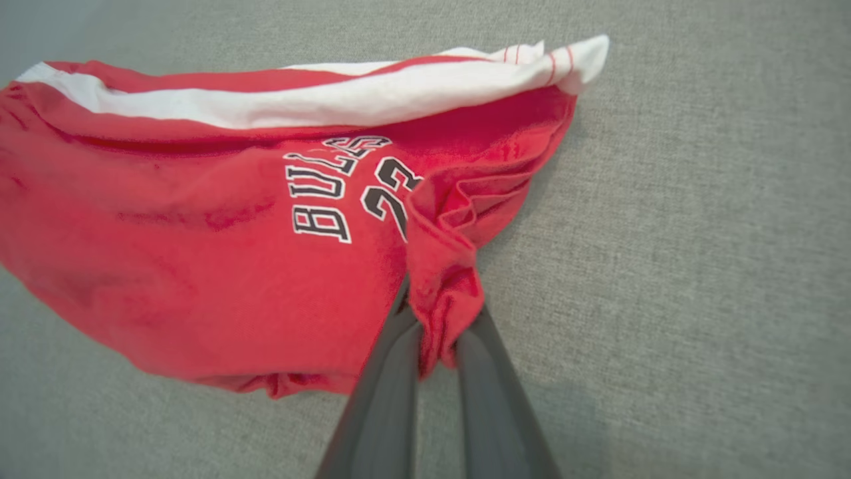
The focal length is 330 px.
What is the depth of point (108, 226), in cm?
14.1
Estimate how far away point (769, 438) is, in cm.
9.0
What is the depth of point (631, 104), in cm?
13.7
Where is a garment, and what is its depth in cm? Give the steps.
Location: (229, 201)
Edge pixels: (300, 65), (315, 388)
Size in the image = √((315 - 300)² + (388 - 65)²) = 323 px
Real size ≈ 13.3 cm
Depth = focal length × real size / size in the image = 330 × 13.3 / 323 = 13.6 cm
